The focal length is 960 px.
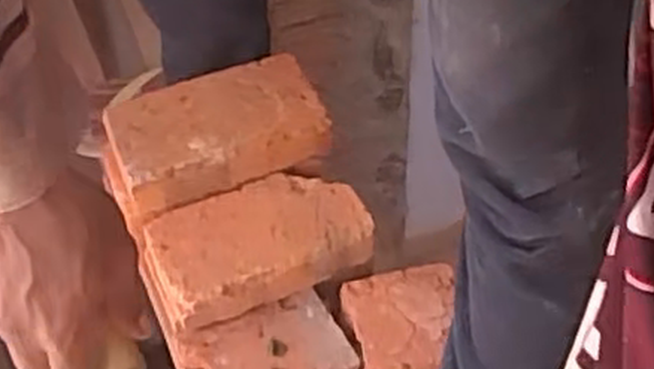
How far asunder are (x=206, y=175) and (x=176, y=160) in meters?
0.03

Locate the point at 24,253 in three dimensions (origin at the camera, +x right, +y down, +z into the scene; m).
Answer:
(-0.148, 0.034, 0.474)

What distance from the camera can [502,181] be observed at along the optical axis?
1.862 feet

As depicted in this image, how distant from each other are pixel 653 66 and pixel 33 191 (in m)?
0.30

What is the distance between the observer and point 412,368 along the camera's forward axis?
34.00 inches

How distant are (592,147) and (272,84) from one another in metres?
0.48

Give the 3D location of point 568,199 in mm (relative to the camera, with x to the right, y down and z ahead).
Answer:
(142, 9, 559)

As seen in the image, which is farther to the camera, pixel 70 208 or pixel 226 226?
pixel 226 226

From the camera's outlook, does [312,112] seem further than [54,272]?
Yes

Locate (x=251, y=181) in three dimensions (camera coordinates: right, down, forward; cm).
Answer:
(-7.5, -0.3, 95.2)

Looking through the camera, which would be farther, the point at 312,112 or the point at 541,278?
the point at 312,112

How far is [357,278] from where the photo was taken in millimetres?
946

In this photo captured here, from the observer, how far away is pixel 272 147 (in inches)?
36.57

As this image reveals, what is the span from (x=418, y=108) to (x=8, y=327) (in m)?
2.39

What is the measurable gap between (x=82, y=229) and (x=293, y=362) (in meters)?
0.42

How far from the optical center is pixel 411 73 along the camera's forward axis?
2637 mm

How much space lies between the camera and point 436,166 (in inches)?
110.07

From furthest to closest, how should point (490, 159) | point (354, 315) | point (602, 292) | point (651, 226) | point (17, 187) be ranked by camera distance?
1. point (354, 315)
2. point (490, 159)
3. point (17, 187)
4. point (602, 292)
5. point (651, 226)

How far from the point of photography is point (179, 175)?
90.5cm

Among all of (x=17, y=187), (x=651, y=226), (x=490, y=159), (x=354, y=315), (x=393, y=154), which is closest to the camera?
(x=651, y=226)

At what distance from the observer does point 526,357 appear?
65.6 cm

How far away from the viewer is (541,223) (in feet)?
1.86

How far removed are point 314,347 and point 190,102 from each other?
10.78 inches
